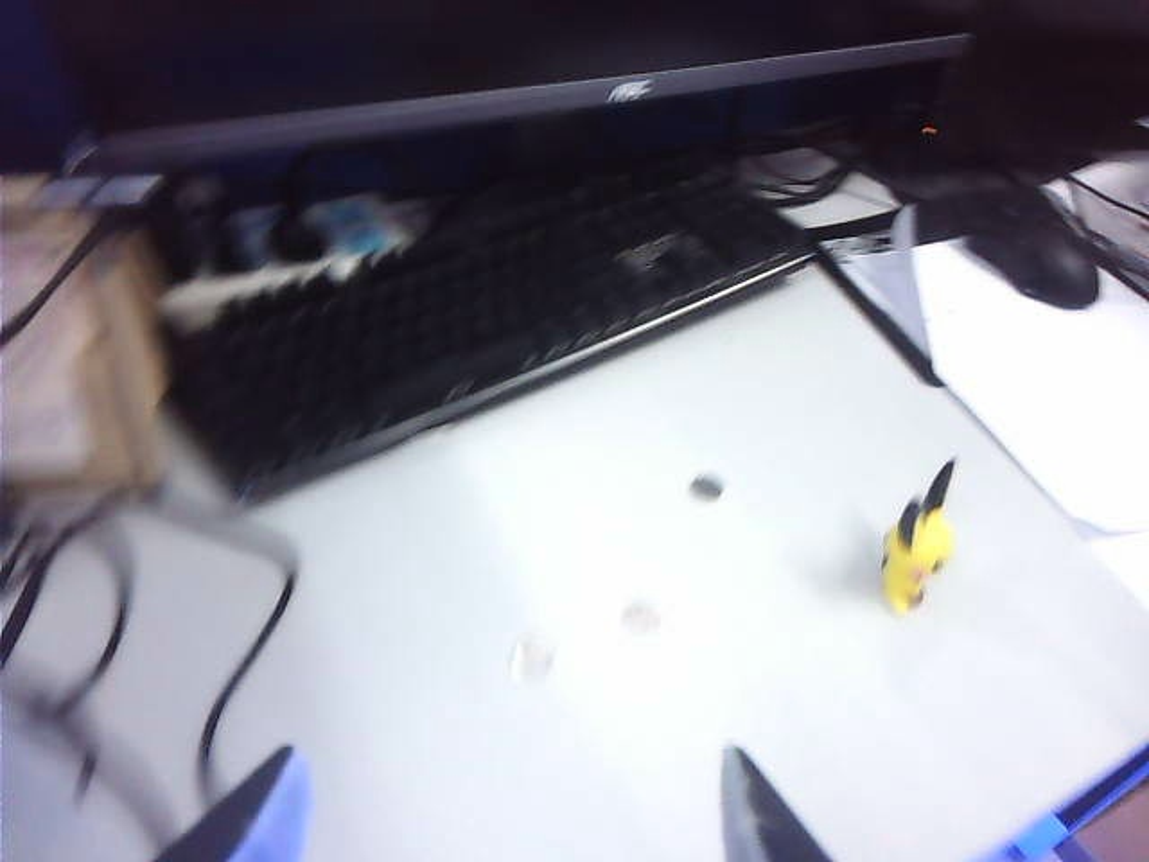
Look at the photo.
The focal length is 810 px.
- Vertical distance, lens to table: 34 cm
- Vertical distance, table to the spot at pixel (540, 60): 16 cm
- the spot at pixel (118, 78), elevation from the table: 17 cm
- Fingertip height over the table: 24 cm
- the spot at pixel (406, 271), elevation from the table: 4 cm
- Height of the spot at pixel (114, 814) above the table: 0 cm
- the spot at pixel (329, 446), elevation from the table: 2 cm
